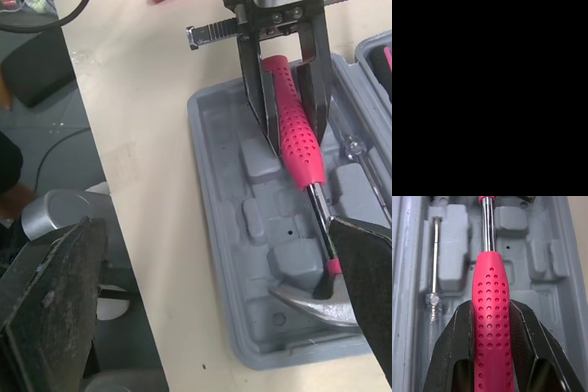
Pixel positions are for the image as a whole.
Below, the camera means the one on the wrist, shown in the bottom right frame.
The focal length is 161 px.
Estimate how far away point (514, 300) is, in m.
0.087
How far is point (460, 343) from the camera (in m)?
0.060
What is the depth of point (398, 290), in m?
0.092
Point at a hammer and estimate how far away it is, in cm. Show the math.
Pixel: (491, 277)
Edge pixels: (472, 295), (509, 293)
Size in the image = √((509 - 472)² + (295 - 293)²) = 37 px
Actual size ≈ 2.1 cm
Depth = focal length · actual size / size in the image = 161 · 2.1 / 37 = 9.1 cm
